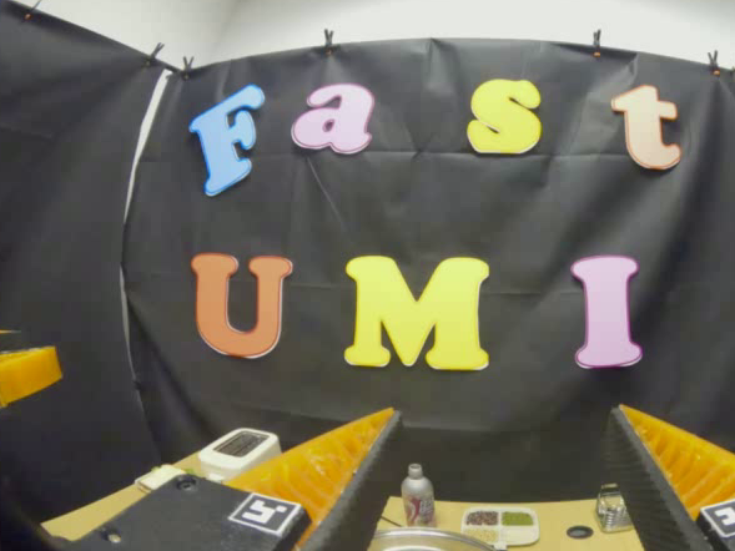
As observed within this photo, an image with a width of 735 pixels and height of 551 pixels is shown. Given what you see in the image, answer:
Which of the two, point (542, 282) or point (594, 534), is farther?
point (542, 282)

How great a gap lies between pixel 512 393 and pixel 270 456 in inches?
23.36

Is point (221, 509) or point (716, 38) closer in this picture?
point (221, 509)

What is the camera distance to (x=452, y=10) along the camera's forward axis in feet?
3.548

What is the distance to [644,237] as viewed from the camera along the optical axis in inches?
29.49

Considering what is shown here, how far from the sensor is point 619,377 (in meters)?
0.757

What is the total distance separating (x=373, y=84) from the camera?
3.467 feet

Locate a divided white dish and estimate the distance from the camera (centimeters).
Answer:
(501, 521), 67.5 centimeters

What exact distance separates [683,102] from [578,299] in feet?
2.328

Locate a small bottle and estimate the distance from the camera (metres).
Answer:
[418, 496], 0.682 metres

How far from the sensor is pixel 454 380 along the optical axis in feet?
2.897

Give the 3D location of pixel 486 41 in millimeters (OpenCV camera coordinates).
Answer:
(291, -788, 971)

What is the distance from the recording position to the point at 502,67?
947mm

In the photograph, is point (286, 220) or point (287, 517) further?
point (286, 220)

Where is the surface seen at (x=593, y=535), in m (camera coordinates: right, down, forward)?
(0.383, 0.610, 0.551)

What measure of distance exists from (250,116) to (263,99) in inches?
3.06

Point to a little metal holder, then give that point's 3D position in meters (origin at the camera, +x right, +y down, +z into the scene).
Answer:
(614,509), at (0.426, 0.541, 0.553)

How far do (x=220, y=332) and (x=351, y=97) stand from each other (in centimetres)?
81.9

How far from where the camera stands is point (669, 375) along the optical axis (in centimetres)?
71.2

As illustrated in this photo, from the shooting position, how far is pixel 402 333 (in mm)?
931
